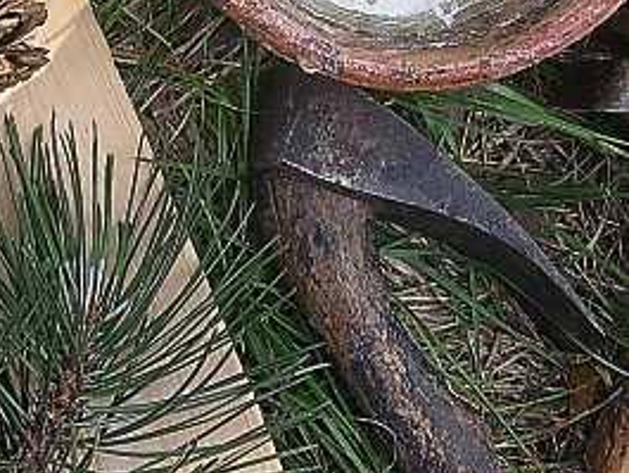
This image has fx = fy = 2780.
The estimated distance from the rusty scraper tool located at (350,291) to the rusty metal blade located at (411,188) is 3 centimeters.
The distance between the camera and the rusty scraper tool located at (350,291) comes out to 77 centimeters.
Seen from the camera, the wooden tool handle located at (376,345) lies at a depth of 77 centimeters.
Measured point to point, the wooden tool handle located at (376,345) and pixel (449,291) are 4 centimeters apart.
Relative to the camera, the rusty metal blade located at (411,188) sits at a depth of 77 centimeters.
